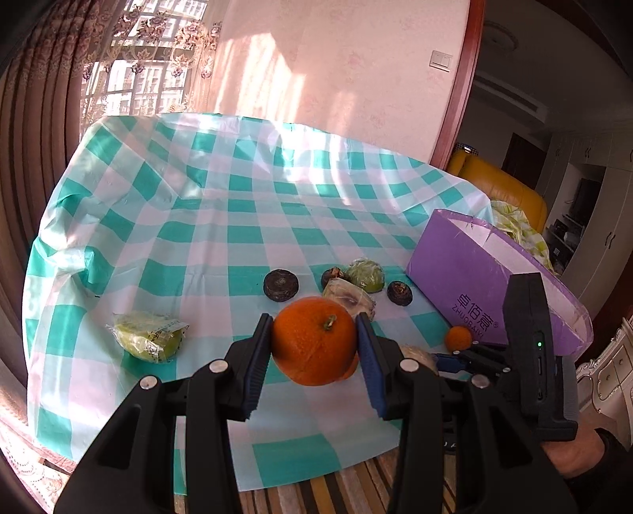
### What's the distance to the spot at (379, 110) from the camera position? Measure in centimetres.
Approx. 87.3cm.

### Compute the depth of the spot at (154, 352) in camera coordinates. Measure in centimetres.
Approx. 14.1cm.

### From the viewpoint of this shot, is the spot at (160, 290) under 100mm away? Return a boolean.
False

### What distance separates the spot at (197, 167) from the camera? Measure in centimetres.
Approx. 50.1cm.

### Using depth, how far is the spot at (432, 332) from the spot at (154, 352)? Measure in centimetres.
Approx. 31.3cm.

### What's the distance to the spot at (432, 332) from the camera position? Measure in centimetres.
Approx. 28.9cm.

